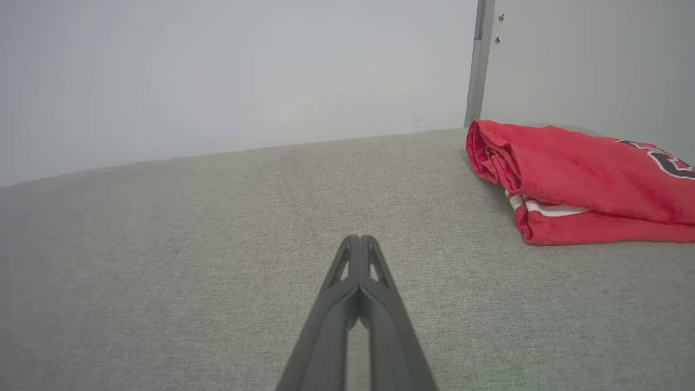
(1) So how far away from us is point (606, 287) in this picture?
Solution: Roughly 0.175 m.
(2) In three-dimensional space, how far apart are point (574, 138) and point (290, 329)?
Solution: Roughly 0.290 m.
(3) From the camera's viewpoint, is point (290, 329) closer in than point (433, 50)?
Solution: yep
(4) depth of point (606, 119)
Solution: Point (606, 119) sits about 0.623 m away.
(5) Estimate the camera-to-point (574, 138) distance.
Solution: Point (574, 138) sits about 0.253 m away.
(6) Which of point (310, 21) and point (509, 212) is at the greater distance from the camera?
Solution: The more distant is point (310, 21).
